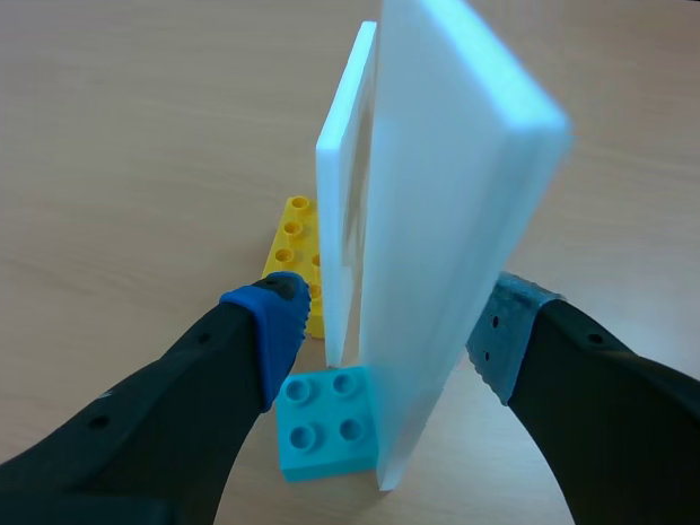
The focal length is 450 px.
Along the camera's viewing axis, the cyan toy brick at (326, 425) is 5.8 in out.
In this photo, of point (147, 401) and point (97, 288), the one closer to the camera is point (147, 401).
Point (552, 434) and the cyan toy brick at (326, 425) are 2.9 in apart.
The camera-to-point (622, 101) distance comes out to 12.5 in.
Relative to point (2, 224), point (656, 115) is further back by 3.3 in.
